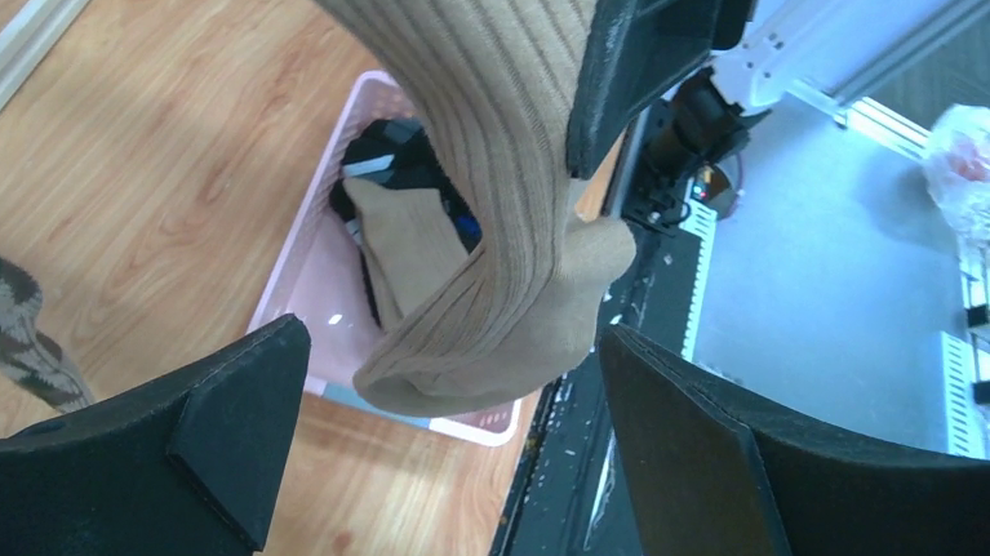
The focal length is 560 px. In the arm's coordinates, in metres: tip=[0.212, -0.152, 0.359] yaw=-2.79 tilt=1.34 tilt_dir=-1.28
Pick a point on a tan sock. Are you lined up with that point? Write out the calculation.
Tan sock: at (471, 14)
Going straight down, the gripper lands at: (353, 464)
Gap right in the picture ≈ -0.013 m (measured parallel to the ground, though from here the point appears right of the landing spot)
Gap up in the picture ≈ 0.035 m
Picture right, in the arm's axes = (cos(yaw), sin(yaw)) = (cos(-2.79), sin(-2.79)) = (-0.939, -0.344)
Picture up, in the arm's axes = (-sin(yaw), cos(yaw)) = (0.344, -0.939)
Move = gap right × picture right + gap up × picture up = -0.013 × (-0.939, -0.344) + 0.035 × (0.344, -0.939) = (0.024, -0.028) m
New position = tip + move = (0.212, -0.152) + (0.024, -0.028) = (0.236, -0.180) m
Length of the move = √(0.024² + (-0.028)²) = 0.037 m
Lined up (within 0.02 m)? 0.037 ≥ 0.02, so no
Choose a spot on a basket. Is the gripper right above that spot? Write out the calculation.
Basket: at (315, 289)
Going straight down, the gripper lands at: (353, 464)
Gap right in the picture ≈ -0.048 m
Gap up in the picture ≈ 0.147 m
Picture right, in the arm's axes = (cos(yaw), sin(yaw)) = (cos(-2.79), sin(-2.79)) = (-0.939, -0.344)
Picture up, in the arm's axes = (-sin(yaw), cos(yaw)) = (0.344, -0.939)
Move = gap right × picture right + gap up × picture up = -0.048 × (-0.939, -0.344) + 0.147 × (0.344, -0.939) = (0.096, -0.122) m
New position = tip + move = (0.212, -0.152) + (0.096, -0.122) = (0.308, -0.274) m
Length of the move = √(0.096² + (-0.122)²) = 0.155 m
Lined up (within 0.02 m)? 0.155 ≥ 0.02, so no
